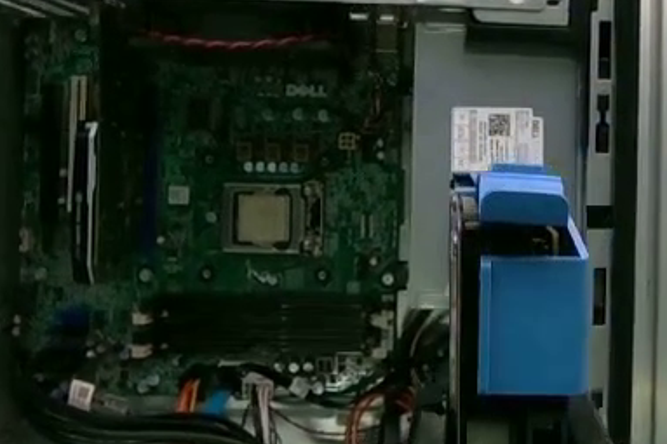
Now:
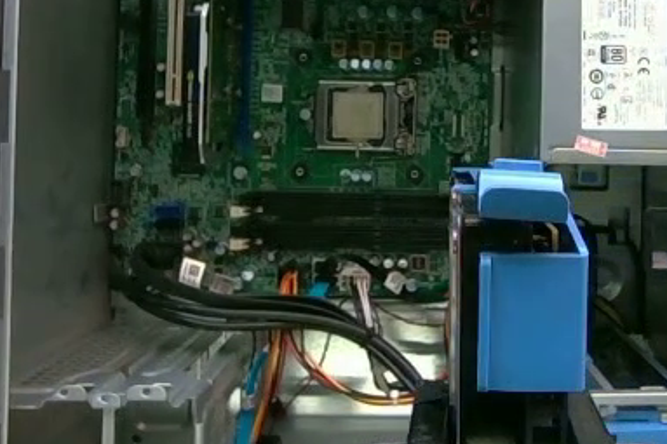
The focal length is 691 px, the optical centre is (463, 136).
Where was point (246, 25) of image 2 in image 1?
[149, 129]
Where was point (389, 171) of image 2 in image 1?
[296, 273]
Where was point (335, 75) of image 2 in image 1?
[240, 178]
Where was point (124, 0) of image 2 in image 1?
[28, 103]
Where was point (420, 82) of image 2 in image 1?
[327, 183]
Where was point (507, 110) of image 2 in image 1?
hidden
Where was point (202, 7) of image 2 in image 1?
[91, 126]
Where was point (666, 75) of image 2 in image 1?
hidden
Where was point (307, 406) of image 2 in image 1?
out of view
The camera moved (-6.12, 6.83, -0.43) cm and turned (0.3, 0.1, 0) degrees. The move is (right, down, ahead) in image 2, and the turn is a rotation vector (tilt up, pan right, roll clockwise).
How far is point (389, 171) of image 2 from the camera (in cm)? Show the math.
Match in image 1: (296, 273)
Lens distortion: small
Corrected for the turn = (296, 273) rotated by (-0.3, -0.1, 0) degrees = (295, 277)
Disparity in y = 277 − 171 = 106 px
Pixels from centre = 277 − 136 = 141 px
Depth = (focal length × move down − pixels from centre × move ahead) ÷ disparity = (691 × 6.83 − 141 × (-0.43)) ÷ 106 = (4719.53 − (-60.63)) ÷ 106 = 4780.16 ÷ 106 = 45.1 cm
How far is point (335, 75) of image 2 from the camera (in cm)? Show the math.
Match in image 1: (240, 178)
Lens distortion: small
Corrected for the turn = (240, 178) rotated by (-0.3, -0.1, 0) degrees = (239, 182)
Disparity in y = 182 − 75 = 107 px
Pixels from centre = 182 − 136 = 46 px
Depth = (focal length × move down − pixels from centre × move ahead) ÷ disparity = (691 × 6.83 − 46 × (-0.43)) ÷ 107 = (4719.53 − (-19.78)) ÷ 107 = 4739.31 ÷ 107 = 44.3 cm
